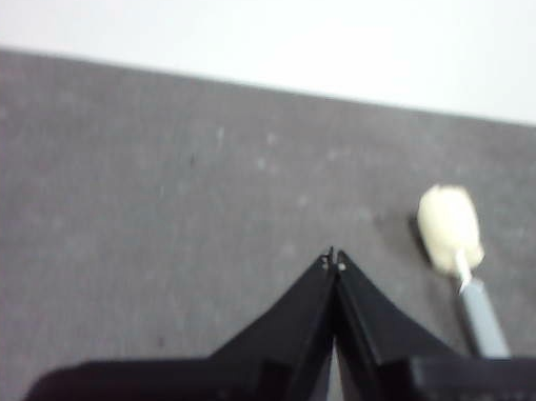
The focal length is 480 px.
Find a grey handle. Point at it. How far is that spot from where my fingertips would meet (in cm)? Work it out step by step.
Where the fingertips would meet: pixel (333, 266), depth ≈ 13.3 cm
Grey handle: pixel (485, 327), depth ≈ 36.5 cm
Forward = object depth − fingertip depth = 36.5 − 13.3 = 23.2 cm
Right of the fingertips ≈ 11.6 cm
Down from the fingertips ≈ 9.3 cm
Distance = √(forward² + right² + down²) = √(23.2² + 11.6² + 9.3²) = 27.6 cm
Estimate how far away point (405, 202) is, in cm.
54.5
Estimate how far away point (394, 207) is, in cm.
52.9
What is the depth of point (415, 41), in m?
0.770
